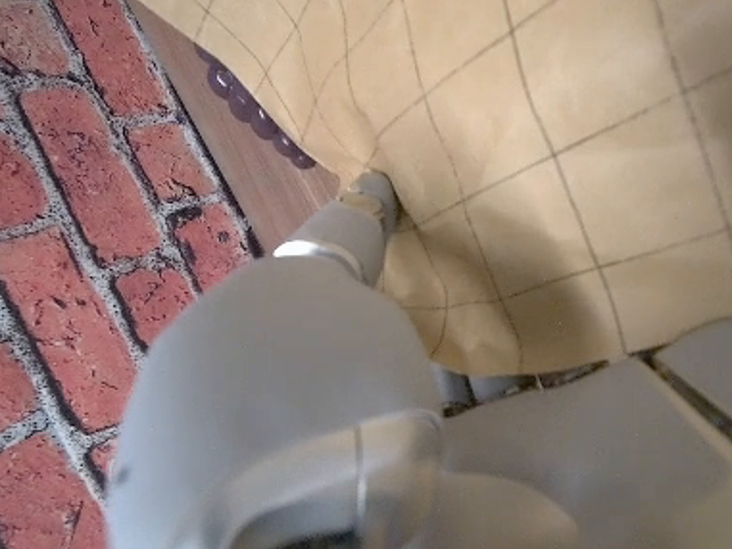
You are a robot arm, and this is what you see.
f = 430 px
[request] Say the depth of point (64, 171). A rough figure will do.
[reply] 482 millimetres
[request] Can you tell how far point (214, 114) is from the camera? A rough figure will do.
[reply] 475 millimetres
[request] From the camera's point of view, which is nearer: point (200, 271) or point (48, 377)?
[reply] point (48, 377)
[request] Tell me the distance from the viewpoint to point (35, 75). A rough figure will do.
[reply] 500 millimetres
